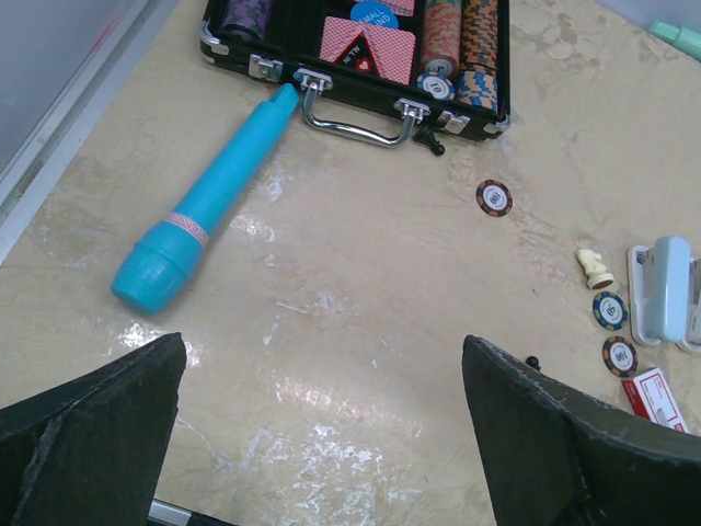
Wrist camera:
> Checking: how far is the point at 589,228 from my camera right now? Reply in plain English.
Measured from the camera, the point at 589,228 is 49.6 centimetres away.
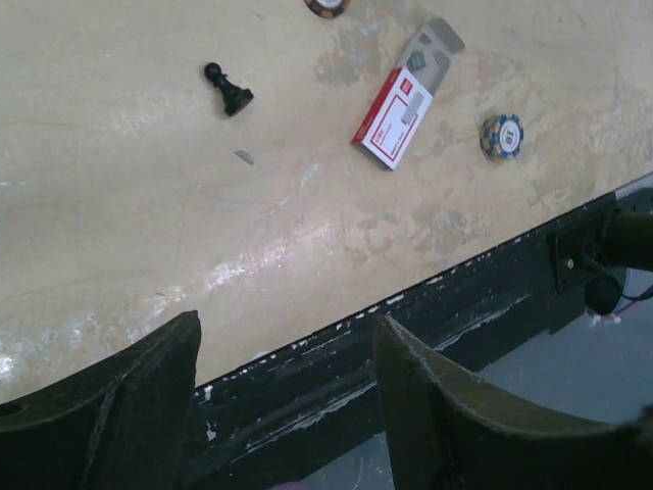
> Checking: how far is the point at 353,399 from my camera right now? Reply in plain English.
Measured from the camera, the point at 353,399 is 35.8 centimetres away.
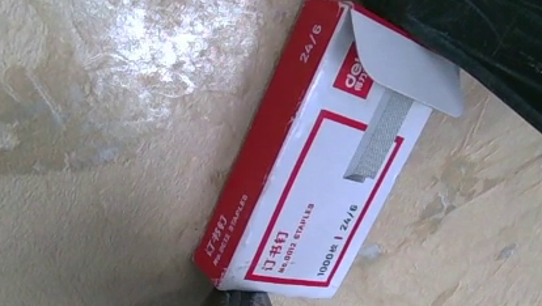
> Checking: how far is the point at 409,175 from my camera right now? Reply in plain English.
Measured from the camera, the point at 409,175 is 16.3 centimetres away.
